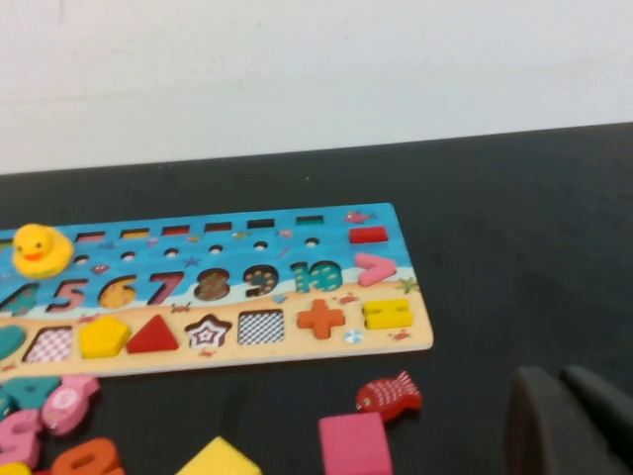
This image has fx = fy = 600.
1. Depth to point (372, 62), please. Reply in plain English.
The camera depth at point (372, 62) is 63.6 cm.
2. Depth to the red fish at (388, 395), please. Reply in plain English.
The camera depth at the red fish at (388, 395) is 39.2 cm.
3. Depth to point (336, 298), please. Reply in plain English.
The camera depth at point (336, 298) is 48.5 cm.
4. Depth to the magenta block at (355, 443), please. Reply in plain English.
The camera depth at the magenta block at (355, 443) is 33.4 cm.
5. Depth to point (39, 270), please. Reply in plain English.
The camera depth at point (39, 270) is 50.2 cm.
